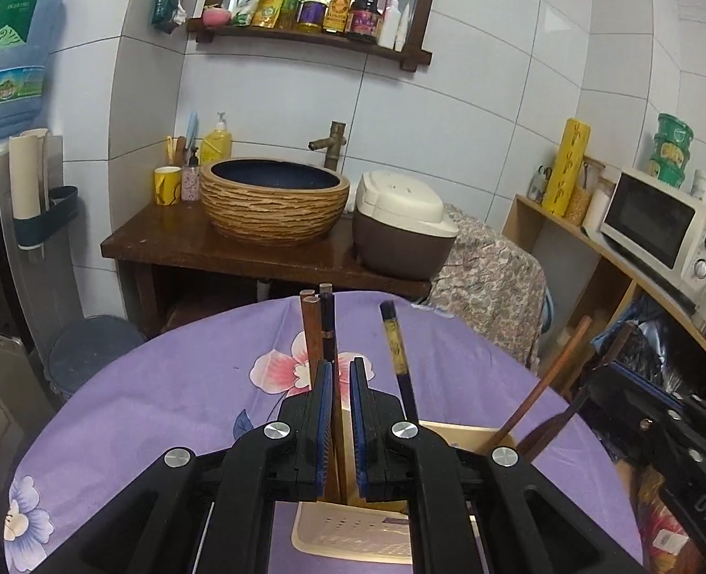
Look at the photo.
What's the camera's distance to pixel (x=444, y=411) (inches)? Leave out the unit. Answer: 15.6
Need depth of pixel (x=389, y=384) from the camera. Give it in inches. Leave out the unit. Answer: 16.6
Could you work out the distance between pixel (x=148, y=291) and pixel (x=92, y=384) (inches)? Leave out the unit. Answer: 17.3
